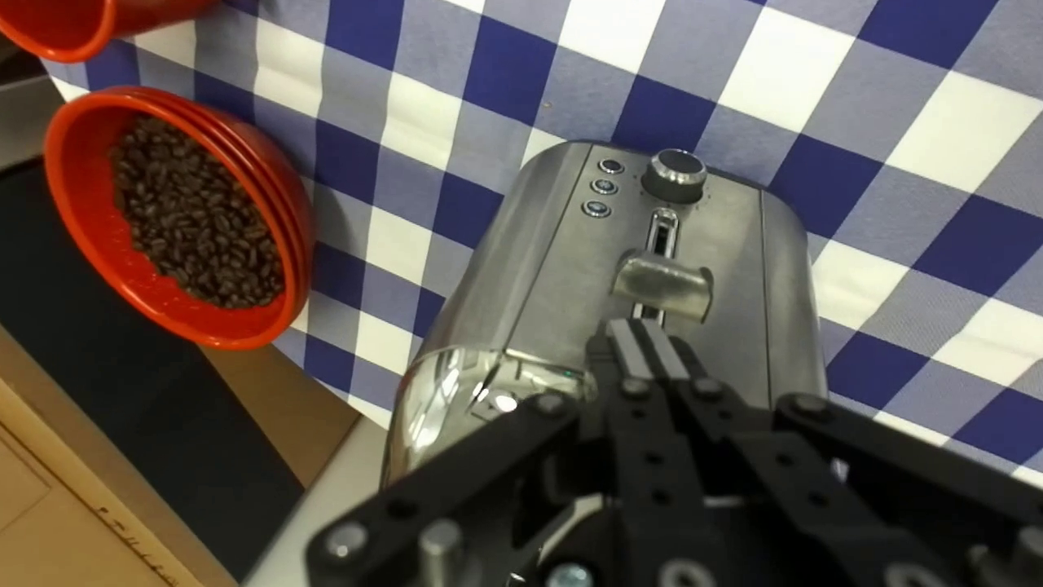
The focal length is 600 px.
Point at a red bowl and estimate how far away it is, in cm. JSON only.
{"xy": [92, 121], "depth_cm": 32.4}
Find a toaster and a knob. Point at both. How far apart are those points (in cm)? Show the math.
Toaster: pixel (631, 235), depth ~ 23.8 cm
Knob: pixel (675, 174), depth ~ 25.4 cm
Difference in the image plane ~ 3.5 cm
Depth difference = 25.4 - 23.8 = 1.6 cm
Distance = sqrt(difference in the image plane**2 + depth difference**2) = sqrt(3.5**2 + 1.6**2) = 3.8 cm
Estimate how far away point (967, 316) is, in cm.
30.0
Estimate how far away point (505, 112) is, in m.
0.32
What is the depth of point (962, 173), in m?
0.27
